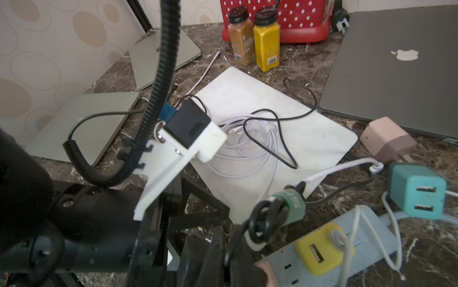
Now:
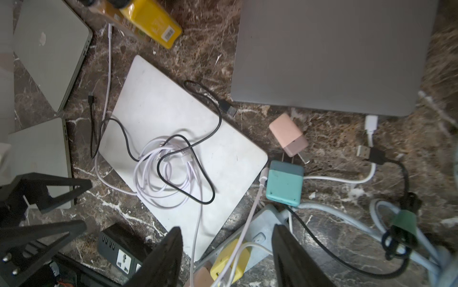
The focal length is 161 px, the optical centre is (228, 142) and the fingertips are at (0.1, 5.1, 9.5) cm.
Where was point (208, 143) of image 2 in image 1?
[290, 123]
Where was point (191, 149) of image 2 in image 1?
[277, 121]
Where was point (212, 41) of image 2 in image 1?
[303, 75]
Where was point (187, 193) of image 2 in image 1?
[268, 149]
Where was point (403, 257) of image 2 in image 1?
out of view
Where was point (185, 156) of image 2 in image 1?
[270, 125]
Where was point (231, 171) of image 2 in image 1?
[315, 146]
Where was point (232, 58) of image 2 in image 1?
[320, 87]
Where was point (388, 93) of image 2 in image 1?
out of view
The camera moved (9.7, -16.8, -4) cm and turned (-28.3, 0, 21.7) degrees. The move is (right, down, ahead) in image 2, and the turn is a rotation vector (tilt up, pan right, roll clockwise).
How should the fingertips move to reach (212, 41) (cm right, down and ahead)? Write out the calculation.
Same point in image 1: (303, 75)
Lens distortion: small
Corrected for the turn = (303, 75) rotated by (28.3, 0, -21.7) degrees = (277, -98)
Disparity in y = -98 - 41 = -139 px
Pixels from centre = -98 - 142 = -240 px
Depth = (focal length * move down - pixels from centre * move ahead) / disparity = (161 * (-16.8) - (-240) * (-4)) / (-139) = (-2704.8 - 960) / (-139) = -3664.8 / (-139) = 26.4 cm
Right of the camera: about -2.5 cm
Down from the camera: about -15.6 cm
From the fingertips = (right, down, depth) - fingertips = (-2.5, -15.6, 26.4) - (0.1, 5.1, 9.5) = (-2.6, -20.7, 16.9) cm
Is that point where the fingertips would close? no
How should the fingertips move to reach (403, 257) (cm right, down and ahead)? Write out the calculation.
Same point in image 1: out of view, so can't triangulate
Estimated depth: about 16.2 cm
Right of the camera: about 17.8 cm
Down from the camera: about 10.8 cm
From the fingertips = (right, down, depth) - fingertips = (17.8, 10.8, 16.2) - (0.1, 5.1, 9.5) = (17.7, 5.7, 6.7) cm
Is that point where the fingertips would close? no
